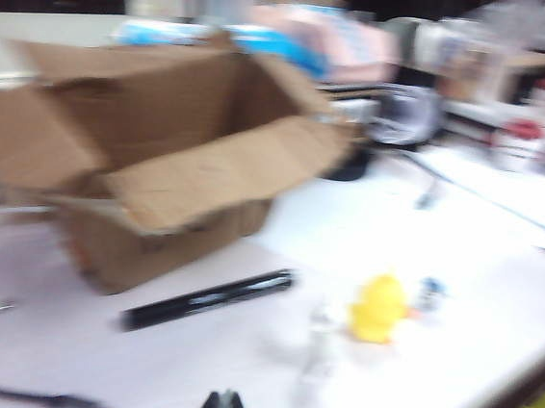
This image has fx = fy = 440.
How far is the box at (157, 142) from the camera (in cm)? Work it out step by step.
True size: about 23.6 cm
Edge pixels: (47, 44), (256, 230)
Size in pixels = sqrt((256 - 47)^2 + (230 - 44)^2) = 280 px
Distance = focal length * true size / size in pixels = 440 * 23.6 / 280 = 37.1 cm
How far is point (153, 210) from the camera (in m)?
0.246
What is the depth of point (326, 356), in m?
0.290
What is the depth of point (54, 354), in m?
0.295
